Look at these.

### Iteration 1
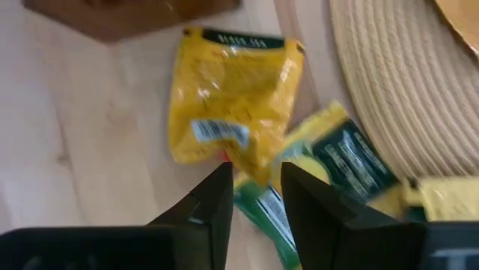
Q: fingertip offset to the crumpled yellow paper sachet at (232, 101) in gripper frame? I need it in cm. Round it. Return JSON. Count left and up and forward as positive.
{"left_cm": 1, "up_cm": 3, "forward_cm": 2}


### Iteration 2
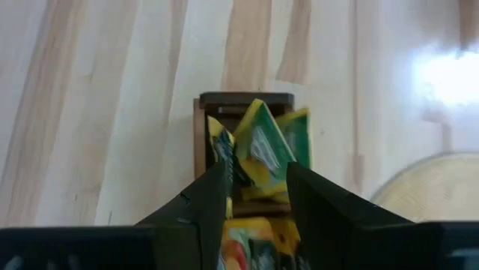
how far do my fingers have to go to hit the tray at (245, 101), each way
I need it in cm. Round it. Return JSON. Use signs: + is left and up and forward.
{"left_cm": 1, "up_cm": 2, "forward_cm": 7}


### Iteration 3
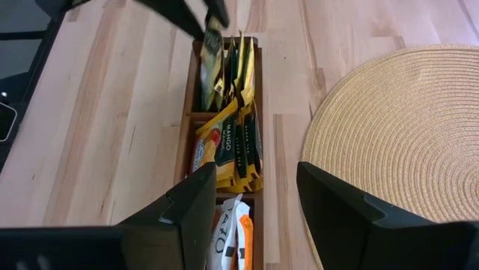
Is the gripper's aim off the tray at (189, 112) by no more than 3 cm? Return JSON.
{"result": false}

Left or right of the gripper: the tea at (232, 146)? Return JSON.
{"result": "left"}

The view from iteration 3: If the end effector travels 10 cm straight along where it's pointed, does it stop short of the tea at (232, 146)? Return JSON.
{"result": false}

